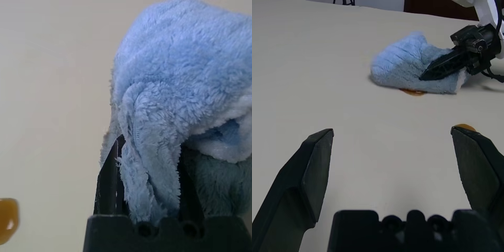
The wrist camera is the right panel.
Prompt: Estimate the camera's range to the spot at (314, 54). Answer in a sentence.
Response: Its depth is about 17.6 inches.

Prompt: Find the distance between the rag at (411, 63) and the camera. Tell me briefly.
Response: Around 13.5 inches.

Prompt: Can you tell how far the spot at (256, 115) is from the camera? Tell me briefly.
Response: Approximately 11.3 inches.

Prompt: How far is the spot at (359, 164) from where the picture was taken? Tell me briefly.
Response: Around 9.1 inches.

Prompt: What's the distance to the spot at (391, 113) from the camera position? Tell me briefly.
Response: Depth: 12.0 inches.

Prompt: What's the z-distance of the spot at (501, 99) from the camera? Tell me briefly.
Response: Estimated at 13.8 inches.

